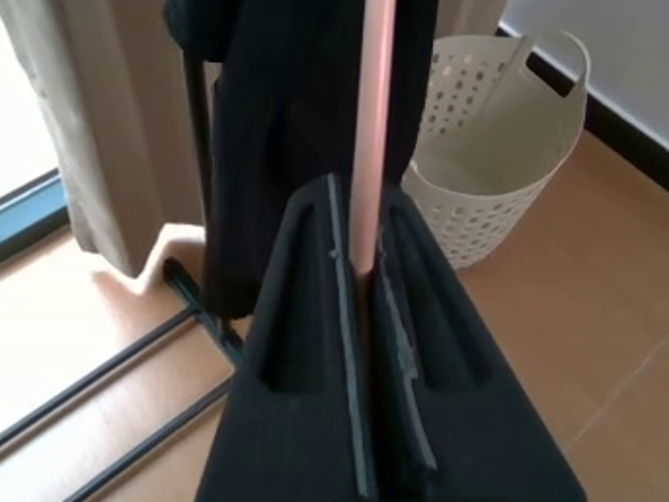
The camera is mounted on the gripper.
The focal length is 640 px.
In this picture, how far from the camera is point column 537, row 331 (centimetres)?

124.3

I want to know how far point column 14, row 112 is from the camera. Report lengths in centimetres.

132.1

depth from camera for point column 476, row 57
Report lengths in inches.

47.6

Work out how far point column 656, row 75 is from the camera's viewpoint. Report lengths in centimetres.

132.5

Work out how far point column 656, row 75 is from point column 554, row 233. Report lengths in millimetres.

382

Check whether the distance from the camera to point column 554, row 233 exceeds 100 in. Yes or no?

no

